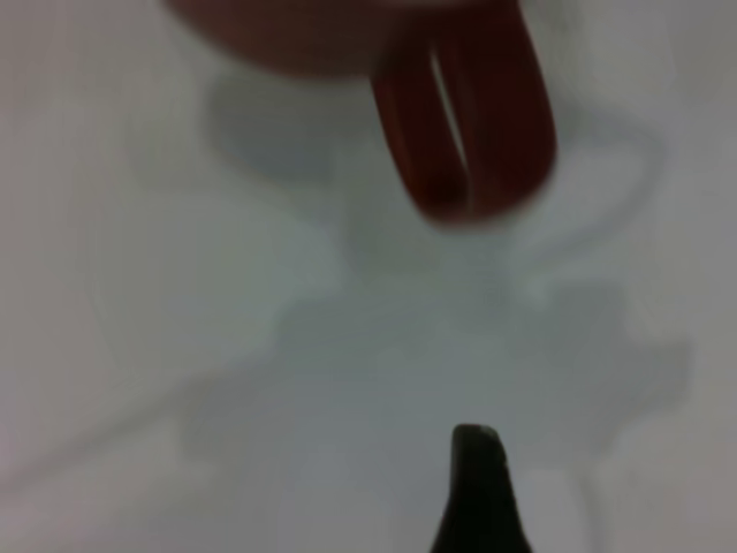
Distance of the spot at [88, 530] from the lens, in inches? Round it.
About 7 in.
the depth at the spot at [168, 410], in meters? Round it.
About 0.19 m.
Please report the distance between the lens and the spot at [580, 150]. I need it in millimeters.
About 192 mm.
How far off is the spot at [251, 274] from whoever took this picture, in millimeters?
About 182 mm.
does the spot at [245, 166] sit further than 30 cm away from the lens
Nope.
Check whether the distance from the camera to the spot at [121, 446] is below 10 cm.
Nope.
